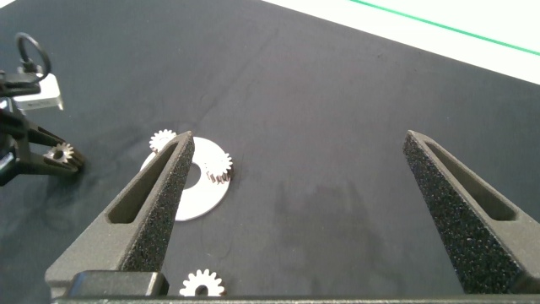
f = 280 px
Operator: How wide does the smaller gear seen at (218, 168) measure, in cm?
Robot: It's about 4.0 cm across.
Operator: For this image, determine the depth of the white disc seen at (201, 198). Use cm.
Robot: About 40.3 cm.
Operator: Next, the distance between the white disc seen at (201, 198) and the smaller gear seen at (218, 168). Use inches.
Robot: That's roughly 2.0 in.
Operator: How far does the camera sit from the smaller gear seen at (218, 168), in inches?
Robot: I'd say 15.9 in.
